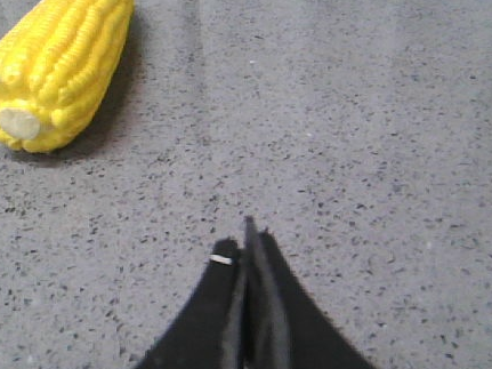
* **the corn near [58, 54] ahead of fingertips along the gripper's pointing direction:** 13.5cm
* **sideways alignment to the corn near [58, 54]:** 7.9cm left
